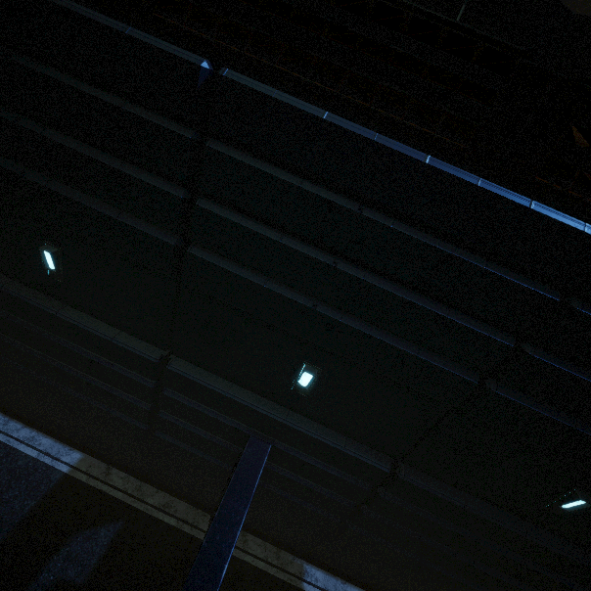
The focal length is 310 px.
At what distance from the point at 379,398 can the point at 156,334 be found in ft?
17.0

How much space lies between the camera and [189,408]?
7911 millimetres

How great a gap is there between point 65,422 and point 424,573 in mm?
11823

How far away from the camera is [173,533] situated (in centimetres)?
964

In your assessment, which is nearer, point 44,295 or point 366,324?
point 366,324

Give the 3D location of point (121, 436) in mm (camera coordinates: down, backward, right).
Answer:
(4423, -9778, -5418)

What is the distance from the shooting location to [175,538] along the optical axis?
9557 millimetres

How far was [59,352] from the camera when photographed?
820 cm

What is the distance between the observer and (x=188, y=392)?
7.64 meters

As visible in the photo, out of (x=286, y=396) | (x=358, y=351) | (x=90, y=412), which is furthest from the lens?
(x=90, y=412)

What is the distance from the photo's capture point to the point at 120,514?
959 cm

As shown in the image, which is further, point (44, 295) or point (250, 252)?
point (44, 295)

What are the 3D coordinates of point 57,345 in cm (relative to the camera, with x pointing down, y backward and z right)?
(130, -809, -613)

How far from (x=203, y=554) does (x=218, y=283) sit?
4.87 metres

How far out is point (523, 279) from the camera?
4589mm

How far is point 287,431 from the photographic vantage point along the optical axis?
7369 millimetres

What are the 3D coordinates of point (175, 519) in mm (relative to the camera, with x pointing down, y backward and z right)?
(7133, -9951, -3816)

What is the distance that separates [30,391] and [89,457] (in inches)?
113

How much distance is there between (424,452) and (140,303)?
23.3 feet

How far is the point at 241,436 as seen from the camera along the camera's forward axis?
7.92m

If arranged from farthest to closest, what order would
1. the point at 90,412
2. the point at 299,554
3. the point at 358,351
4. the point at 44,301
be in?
the point at 299,554
the point at 90,412
the point at 44,301
the point at 358,351

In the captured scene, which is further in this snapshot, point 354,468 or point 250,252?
point 354,468

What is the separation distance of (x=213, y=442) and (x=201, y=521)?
155 inches
